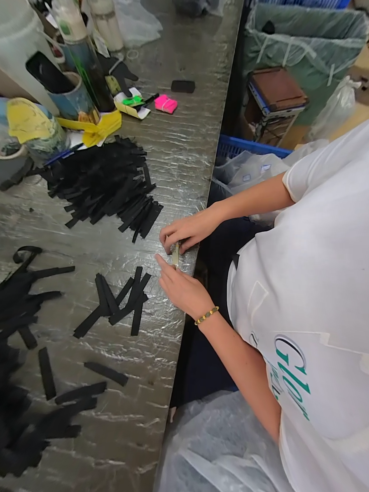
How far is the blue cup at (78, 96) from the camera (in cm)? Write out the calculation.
Endpoints: (68, 71), (94, 124)
Real span ≈ 18.5 cm
Span in pixels = √((94 - 68)² + (124 - 71)²) = 59 px
Focal length ≈ 160 px
Depth = focal length · real span / span in pixels = 160 · 18.5 / 59 = 50.2 cm
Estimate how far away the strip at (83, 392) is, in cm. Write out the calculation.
Endpoints: (55, 399), (106, 386)
Real span ≈ 10.3 cm
Span in pixels = √((106 - 55)² + (399 - 386)²) = 53 px
Depth = focal length · real span / span in pixels = 160 · 10.3 / 53 = 31.1 cm
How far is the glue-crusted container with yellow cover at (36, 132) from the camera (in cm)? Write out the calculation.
Endpoints: (7, 102), (64, 149)
Real span ≈ 21.8 cm
Span in pixels = √((64 - 7)² + (149 - 102)²) = 74 px
Depth = focal length · real span / span in pixels = 160 · 21.8 / 74 = 47.1 cm
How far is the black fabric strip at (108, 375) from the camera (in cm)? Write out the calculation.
Endpoints: (85, 362), (126, 383)
Real span ≈ 9.3 cm
Span in pixels = √((126 - 85)² + (383 - 362)²) = 46 px
Depth = focal length · real span / span in pixels = 160 · 9.3 / 46 = 32.3 cm
